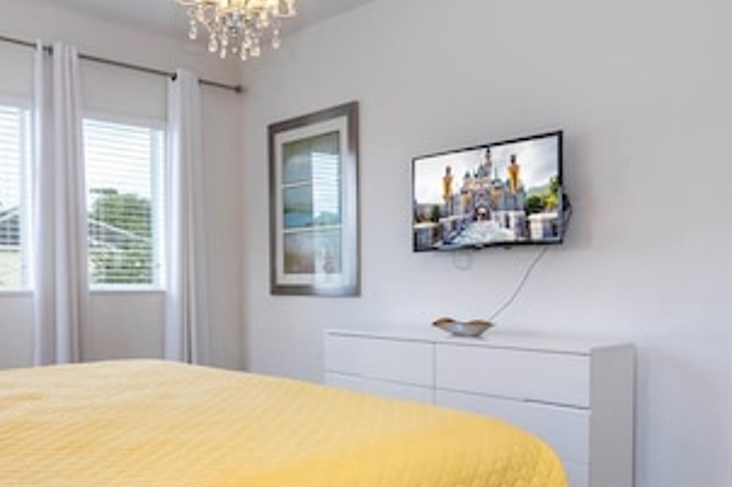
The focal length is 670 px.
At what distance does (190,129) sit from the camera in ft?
15.5

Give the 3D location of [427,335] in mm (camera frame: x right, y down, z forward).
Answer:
(313, 496, 3487)

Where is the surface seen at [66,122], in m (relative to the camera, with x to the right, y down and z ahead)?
(-1.87, -0.74, 4.11)

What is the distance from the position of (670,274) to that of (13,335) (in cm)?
365

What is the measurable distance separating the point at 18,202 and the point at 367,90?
231cm

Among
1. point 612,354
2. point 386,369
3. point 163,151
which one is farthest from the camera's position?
point 163,151

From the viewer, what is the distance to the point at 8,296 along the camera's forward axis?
12.9 feet

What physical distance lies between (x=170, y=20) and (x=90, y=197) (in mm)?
1303

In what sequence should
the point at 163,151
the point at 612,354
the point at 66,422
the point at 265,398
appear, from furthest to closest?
the point at 163,151 → the point at 612,354 → the point at 265,398 → the point at 66,422

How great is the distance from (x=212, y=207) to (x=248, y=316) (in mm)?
887

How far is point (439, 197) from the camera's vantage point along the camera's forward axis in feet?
12.6

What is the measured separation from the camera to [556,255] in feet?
11.5

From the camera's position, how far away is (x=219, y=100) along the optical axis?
5147 millimetres

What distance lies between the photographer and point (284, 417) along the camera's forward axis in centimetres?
162

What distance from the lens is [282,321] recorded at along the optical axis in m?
4.89

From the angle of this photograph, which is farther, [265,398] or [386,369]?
[386,369]

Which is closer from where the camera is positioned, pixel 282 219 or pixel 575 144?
pixel 575 144

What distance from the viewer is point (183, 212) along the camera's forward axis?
461 centimetres

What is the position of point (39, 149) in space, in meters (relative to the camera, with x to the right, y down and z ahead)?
(-1.99, -0.56, 3.98)

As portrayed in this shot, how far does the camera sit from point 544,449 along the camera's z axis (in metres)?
1.60

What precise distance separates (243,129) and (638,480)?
3.68m

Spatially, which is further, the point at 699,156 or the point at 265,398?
the point at 699,156

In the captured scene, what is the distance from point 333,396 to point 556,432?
138 centimetres
